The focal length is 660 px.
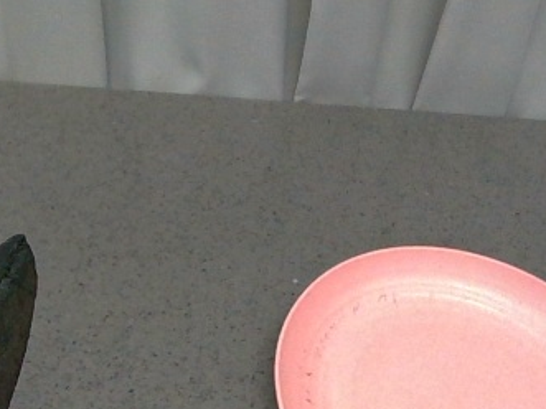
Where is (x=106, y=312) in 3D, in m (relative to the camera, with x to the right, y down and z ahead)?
(-0.114, 0.073, 0.452)

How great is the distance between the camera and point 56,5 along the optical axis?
0.630 m

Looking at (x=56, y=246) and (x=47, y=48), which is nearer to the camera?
(x=56, y=246)

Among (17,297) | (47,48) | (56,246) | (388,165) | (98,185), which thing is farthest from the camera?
(47,48)

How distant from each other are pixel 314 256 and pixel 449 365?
12.9 centimetres

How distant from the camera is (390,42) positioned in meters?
0.658

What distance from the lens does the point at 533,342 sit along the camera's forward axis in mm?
453

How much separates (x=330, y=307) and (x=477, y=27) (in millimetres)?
343

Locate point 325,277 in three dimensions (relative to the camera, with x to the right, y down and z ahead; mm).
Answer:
(35, 48, 453)

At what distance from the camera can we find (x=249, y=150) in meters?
0.618

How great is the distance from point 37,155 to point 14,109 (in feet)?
0.288

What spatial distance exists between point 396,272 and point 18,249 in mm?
407

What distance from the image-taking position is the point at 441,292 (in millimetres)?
477

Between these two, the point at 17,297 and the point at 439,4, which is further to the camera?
the point at 439,4

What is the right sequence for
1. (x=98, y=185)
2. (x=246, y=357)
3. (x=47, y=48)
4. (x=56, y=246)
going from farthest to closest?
(x=47, y=48)
(x=98, y=185)
(x=56, y=246)
(x=246, y=357)

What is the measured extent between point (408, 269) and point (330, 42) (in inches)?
10.65

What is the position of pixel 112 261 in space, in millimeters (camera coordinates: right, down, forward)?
(-119, 42, 490)

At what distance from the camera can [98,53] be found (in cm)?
66.4

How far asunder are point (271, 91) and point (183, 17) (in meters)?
0.120

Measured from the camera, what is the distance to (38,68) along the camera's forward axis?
2.219 ft

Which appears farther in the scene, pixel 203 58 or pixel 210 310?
pixel 203 58

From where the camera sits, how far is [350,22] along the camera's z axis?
635 millimetres

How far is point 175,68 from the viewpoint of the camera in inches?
26.77
